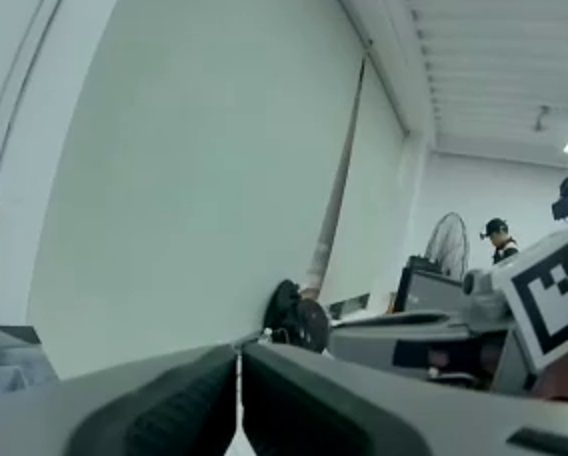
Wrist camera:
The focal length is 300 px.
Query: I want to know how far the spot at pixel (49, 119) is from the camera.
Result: It's about 38.4 centimeters away.
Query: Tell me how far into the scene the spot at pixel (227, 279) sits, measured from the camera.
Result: Somewhere near 117.1 centimeters.
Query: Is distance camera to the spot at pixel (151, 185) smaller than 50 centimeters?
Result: no
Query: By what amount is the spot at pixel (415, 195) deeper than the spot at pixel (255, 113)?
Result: The spot at pixel (415, 195) is 214.0 centimeters farther back.
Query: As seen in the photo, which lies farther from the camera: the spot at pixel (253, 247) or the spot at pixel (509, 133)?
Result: The spot at pixel (509, 133), by depth.
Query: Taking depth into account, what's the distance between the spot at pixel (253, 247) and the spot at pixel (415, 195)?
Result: Best guess: 255.4 centimeters.
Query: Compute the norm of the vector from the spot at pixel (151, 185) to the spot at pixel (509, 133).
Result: It comes to 384.9 centimeters.
